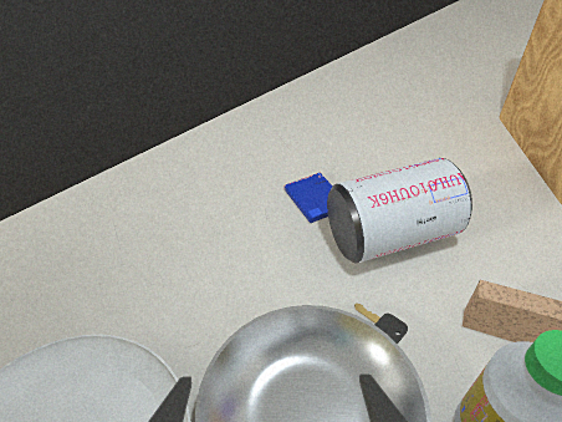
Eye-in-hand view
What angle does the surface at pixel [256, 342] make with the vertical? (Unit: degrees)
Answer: 48 degrees
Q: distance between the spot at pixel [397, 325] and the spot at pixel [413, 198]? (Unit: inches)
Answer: 4.2 inches
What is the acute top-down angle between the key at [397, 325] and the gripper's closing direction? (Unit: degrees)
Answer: 45 degrees
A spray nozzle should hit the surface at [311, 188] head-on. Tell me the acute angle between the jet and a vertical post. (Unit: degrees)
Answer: 0 degrees
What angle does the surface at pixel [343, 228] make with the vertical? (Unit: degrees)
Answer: 0 degrees
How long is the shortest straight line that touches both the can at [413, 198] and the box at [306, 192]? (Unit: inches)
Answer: 0.7 inches
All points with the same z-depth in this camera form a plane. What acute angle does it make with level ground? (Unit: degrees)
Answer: 46 degrees
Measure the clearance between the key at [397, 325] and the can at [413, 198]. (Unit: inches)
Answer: 1.4 inches
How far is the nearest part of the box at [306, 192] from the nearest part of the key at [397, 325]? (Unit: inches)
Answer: 4.1 inches
